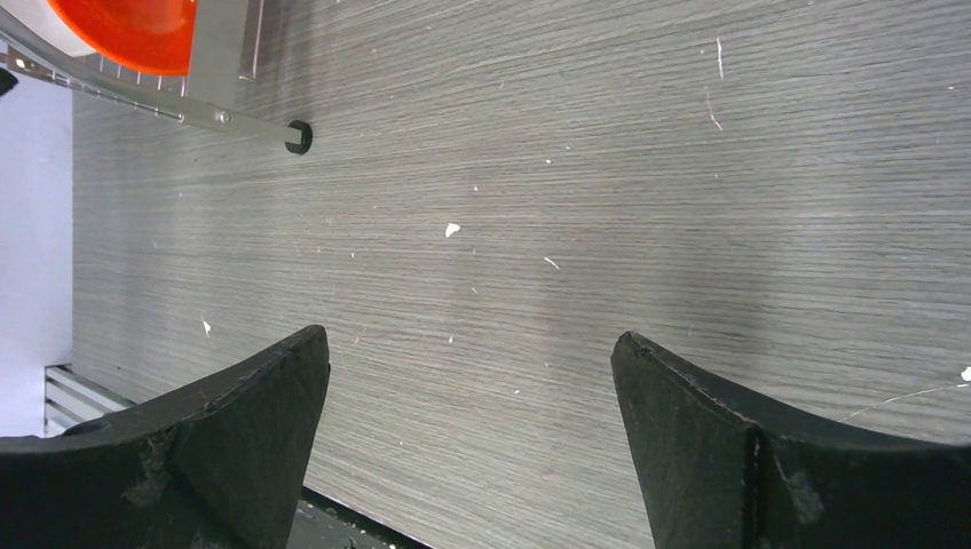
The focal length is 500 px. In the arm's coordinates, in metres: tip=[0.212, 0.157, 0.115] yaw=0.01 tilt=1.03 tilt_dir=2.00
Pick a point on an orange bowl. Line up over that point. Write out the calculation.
Orange bowl: at (136, 31)
Going straight down, the gripper lands at: (598, 323)
Offset right in the picture ≈ -0.256 m
Offset up in the picture ≈ 0.178 m
Picture right, in the arm's axes = (cos(yaw), sin(yaw)) = (cos(0.01), sin(0.01)) = (1.000, 0.010)
Picture up, in the arm's axes = (-sin(yaw), cos(yaw)) = (-0.010, 1.000)
Move = offset right * picture right + offset up * picture up = -0.256 * (1.000, 0.010) + 0.178 * (-0.010, 1.000) = (-0.258, 0.175) m
New position = tip + move = (0.212, 0.157) + (-0.258, 0.175) = (-0.046, 0.332) m
Length of the move = sqrt((-0.258)^2 + 0.175^2) = 0.312 m
Lined up to begin with (within 0.02 m)? 0.312 >= 0.02, so no
